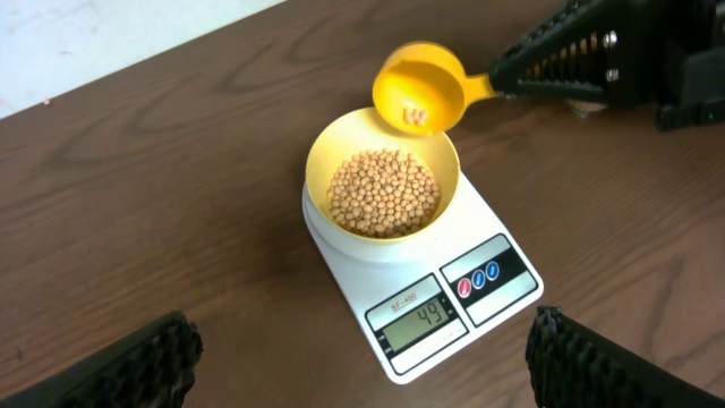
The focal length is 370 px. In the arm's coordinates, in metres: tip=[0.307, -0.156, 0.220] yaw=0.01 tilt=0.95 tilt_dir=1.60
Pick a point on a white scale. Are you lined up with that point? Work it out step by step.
White scale: at (436, 287)
Going straight down, the gripper lands at: (369, 381)
Error right in the image: about 0.057 m
Error up in the image: about 0.070 m
Image right, in the arm's axes = (cos(yaw), sin(yaw)) = (cos(0.01), sin(0.01)) = (1.000, 0.010)
Image up, in the arm's axes = (-sin(yaw), cos(yaw)) = (-0.010, 1.000)
Move = error right * image right + error up * image up = 0.057 * (1.000, 0.010) + 0.070 * (-0.010, 1.000) = (0.056, 0.071) m
New position = tip + move = (0.307, -0.156) + (0.056, 0.071) = (0.363, -0.085) m
Distance to move = sqrt(0.056^2 + 0.071^2) = 0.090 m
Lined up (within 0.02 m)? 0.090 >= 0.02, so no
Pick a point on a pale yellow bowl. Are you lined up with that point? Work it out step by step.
Pale yellow bowl: at (358, 132)
Going straight down, the gripper lands at: (369, 381)
Error right in the image: about -0.008 m
Error up in the image: about 0.193 m
Image right, in the arm's axes = (cos(yaw), sin(yaw)) = (cos(0.01), sin(0.01)) = (1.000, 0.010)
Image up, in the arm's axes = (-sin(yaw), cos(yaw)) = (-0.010, 1.000)
Move = error right * image right + error up * image up = -0.008 * (1.000, 0.010) + 0.193 * (-0.010, 1.000) = (-0.010, 0.193) m
New position = tip + move = (0.307, -0.156) + (-0.010, 0.193) = (0.297, 0.037) m
Distance to move = sqrt((-0.010)^2 + 0.193^2) = 0.193 m
Lined up (within 0.02 m)? 0.193 >= 0.02, so no
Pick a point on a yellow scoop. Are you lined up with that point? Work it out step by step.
Yellow scoop: at (424, 90)
Going straight down, the gripper lands at: (369, 381)
Error right in the image: about 0.040 m
Error up in the image: about 0.178 m
Image right, in the arm's axes = (cos(yaw), sin(yaw)) = (cos(0.01), sin(0.01)) = (1.000, 0.010)
Image up, in the arm's axes = (-sin(yaw), cos(yaw)) = (-0.010, 1.000)
Move = error right * image right + error up * image up = 0.040 * (1.000, 0.010) + 0.178 * (-0.010, 1.000) = (0.038, 0.178) m
New position = tip + move = (0.307, -0.156) + (0.038, 0.178) = (0.345, 0.022) m
Distance to move = sqrt(0.038^2 + 0.178^2) = 0.182 m
Lined up (within 0.02 m)? 0.182 >= 0.02, so no
